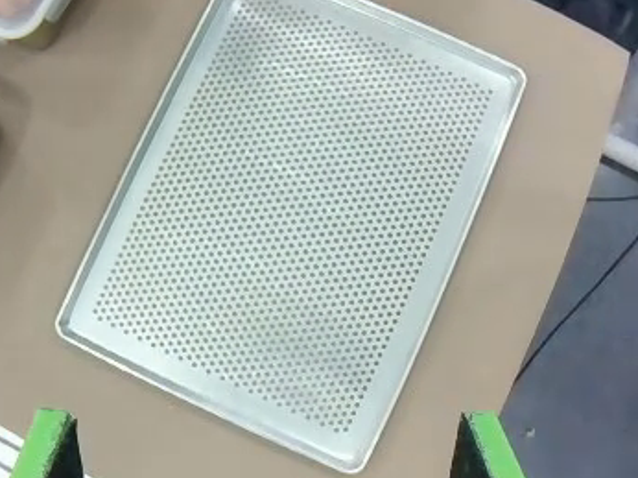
Operator: Tell me how wide the perforated metal tray is.
[A] 54.9 centimetres
[B] 9.7 centimetres
[C] 30.8 centimetres
[D] 17.3 centimetres
Robot: [C]
Operator: So how far away from us is the perforated metal tray in this picture?
[A] 60.3 centimetres
[B] 91.1 centimetres
Robot: [A]
